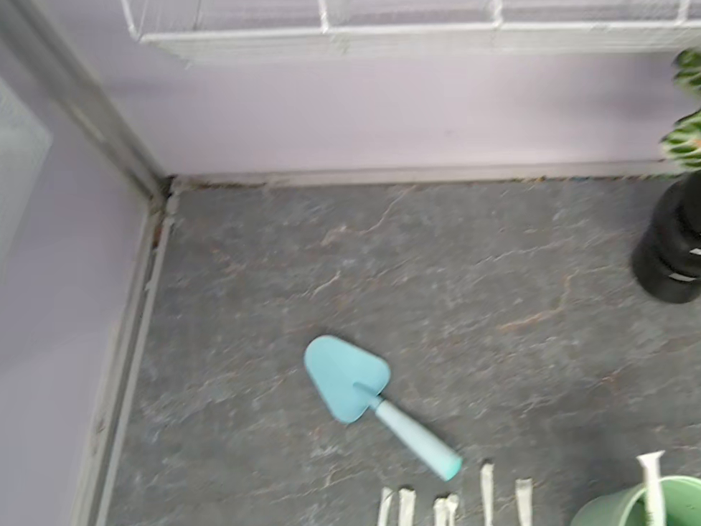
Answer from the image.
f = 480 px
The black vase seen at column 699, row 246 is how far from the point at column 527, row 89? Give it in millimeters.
I get 254 millimeters.

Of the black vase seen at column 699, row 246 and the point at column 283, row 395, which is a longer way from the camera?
The point at column 283, row 395, by depth.

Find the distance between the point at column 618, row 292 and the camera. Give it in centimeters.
The depth is 51.6 centimeters.

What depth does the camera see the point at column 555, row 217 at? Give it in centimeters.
Around 57.7 centimeters.

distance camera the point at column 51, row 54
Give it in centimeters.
Close to 57.5 centimeters.

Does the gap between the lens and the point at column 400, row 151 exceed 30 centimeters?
Yes

